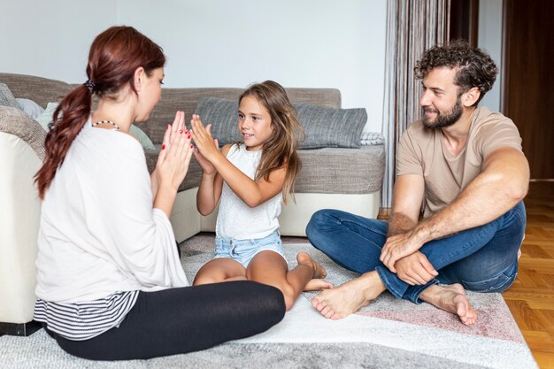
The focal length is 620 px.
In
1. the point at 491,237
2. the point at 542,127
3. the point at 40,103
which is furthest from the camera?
the point at 542,127

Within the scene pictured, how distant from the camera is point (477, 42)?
251 inches

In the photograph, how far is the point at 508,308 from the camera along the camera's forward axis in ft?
6.76

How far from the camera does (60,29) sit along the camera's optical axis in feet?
12.9

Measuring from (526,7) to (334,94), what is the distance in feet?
11.5

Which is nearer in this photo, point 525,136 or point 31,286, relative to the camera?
point 31,286

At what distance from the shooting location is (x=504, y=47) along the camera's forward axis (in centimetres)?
650

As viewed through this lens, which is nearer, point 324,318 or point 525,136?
point 324,318

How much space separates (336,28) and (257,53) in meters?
0.60

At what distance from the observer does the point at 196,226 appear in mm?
3205

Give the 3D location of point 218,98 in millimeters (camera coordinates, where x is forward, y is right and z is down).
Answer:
(3939, -375, -547)

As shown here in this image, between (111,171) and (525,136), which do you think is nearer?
(111,171)

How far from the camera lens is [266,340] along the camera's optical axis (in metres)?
1.68

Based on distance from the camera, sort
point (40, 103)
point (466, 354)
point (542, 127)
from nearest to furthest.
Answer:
point (466, 354)
point (40, 103)
point (542, 127)

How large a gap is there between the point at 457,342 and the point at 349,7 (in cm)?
311

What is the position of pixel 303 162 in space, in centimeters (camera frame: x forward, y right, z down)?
(317, 13, -11)

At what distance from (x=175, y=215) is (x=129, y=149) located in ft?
5.06

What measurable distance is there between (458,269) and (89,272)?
126 cm

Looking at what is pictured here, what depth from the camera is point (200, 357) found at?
1.55 m

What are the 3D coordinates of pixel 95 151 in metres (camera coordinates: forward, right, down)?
(1.36, -0.40, -0.07)

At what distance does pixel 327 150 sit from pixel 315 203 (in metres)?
0.30

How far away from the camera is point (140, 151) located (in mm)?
1390

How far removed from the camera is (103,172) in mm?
1349
